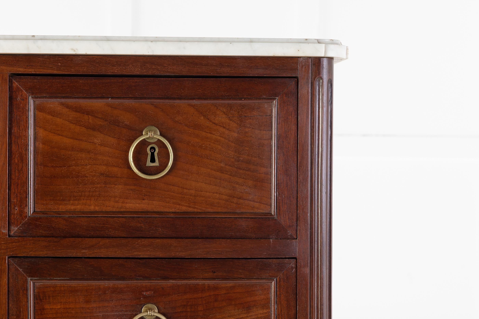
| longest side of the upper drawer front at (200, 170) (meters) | 0.363 |
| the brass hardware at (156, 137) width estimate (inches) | 2.2 |
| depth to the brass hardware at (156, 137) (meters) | 0.747 |
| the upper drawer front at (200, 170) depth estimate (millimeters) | 754 |
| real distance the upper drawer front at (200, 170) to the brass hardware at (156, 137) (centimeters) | 6.9 |
